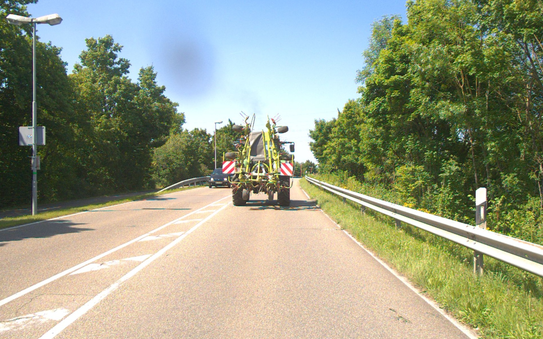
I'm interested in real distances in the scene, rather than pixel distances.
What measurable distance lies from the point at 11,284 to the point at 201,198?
1735 centimetres

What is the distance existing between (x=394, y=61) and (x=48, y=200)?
65.5 ft

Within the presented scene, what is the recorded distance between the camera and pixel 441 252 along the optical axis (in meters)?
7.55

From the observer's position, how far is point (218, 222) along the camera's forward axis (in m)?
13.4

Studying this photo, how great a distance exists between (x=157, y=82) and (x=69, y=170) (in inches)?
522

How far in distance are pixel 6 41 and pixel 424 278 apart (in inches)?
813

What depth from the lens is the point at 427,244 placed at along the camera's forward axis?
7.97m

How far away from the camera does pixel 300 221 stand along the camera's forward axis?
13776 millimetres

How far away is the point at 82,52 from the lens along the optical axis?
133 feet

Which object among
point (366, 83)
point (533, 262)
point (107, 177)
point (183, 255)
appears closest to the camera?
point (533, 262)

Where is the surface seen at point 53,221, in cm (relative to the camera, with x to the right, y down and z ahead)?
(-602, 136, 1359)

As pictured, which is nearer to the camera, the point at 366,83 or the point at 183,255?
the point at 183,255

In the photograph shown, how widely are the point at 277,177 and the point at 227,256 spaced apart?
9.27 meters

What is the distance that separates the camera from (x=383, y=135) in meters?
23.3

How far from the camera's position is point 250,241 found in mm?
10006

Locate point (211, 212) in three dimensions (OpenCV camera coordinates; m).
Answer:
(-2.00, 1.37, 16.34)

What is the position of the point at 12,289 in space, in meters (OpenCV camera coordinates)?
(-3.16, 1.40, 6.02)

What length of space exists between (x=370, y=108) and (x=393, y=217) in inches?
475

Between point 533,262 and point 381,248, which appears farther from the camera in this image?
point 381,248

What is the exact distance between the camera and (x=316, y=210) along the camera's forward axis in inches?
686

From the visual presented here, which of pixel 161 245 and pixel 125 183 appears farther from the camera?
pixel 125 183

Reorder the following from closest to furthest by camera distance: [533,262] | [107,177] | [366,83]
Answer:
[533,262] < [366,83] < [107,177]

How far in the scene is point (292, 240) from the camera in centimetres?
1022
